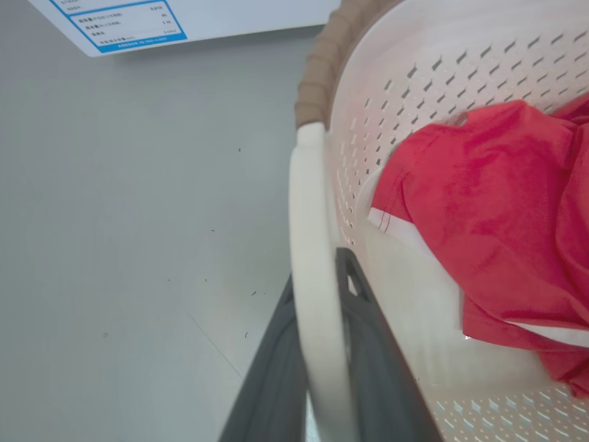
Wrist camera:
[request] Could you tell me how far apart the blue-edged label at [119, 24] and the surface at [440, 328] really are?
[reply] 30.9 centimeters
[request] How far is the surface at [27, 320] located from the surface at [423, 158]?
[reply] 32.0 centimeters
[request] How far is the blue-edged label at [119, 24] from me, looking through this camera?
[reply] 21.0 centimeters
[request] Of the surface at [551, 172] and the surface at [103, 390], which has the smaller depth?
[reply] The surface at [551, 172]
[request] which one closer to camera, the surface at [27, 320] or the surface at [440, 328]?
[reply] The surface at [440, 328]
